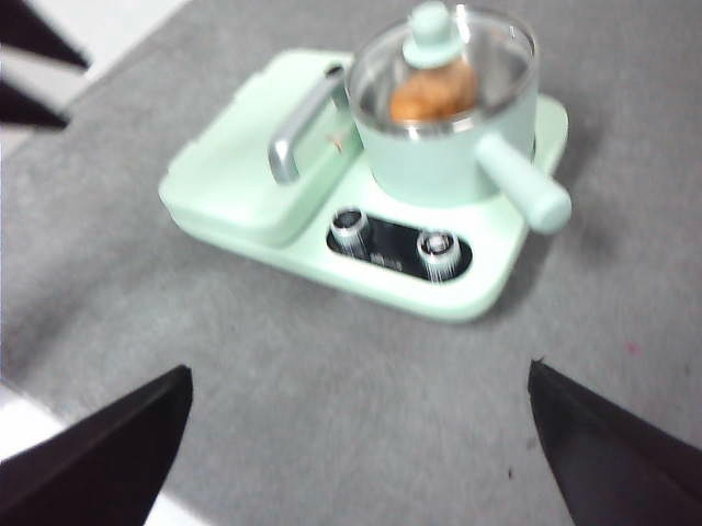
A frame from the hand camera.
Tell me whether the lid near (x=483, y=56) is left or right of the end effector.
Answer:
right
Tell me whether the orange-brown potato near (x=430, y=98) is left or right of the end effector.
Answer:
right
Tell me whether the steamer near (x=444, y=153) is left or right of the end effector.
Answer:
right
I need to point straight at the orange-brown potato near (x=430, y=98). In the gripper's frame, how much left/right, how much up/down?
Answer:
right 57 mm, up 50 mm
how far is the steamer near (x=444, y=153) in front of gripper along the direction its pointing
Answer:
approximately 283 mm
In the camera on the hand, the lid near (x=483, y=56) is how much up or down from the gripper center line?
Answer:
up 82 mm
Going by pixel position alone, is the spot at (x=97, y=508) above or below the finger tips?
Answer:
below
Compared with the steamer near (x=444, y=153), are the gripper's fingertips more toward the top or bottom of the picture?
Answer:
bottom
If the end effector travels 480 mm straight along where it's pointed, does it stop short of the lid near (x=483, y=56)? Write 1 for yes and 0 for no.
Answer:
0
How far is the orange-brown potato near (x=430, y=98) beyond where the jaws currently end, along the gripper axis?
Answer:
approximately 318 mm
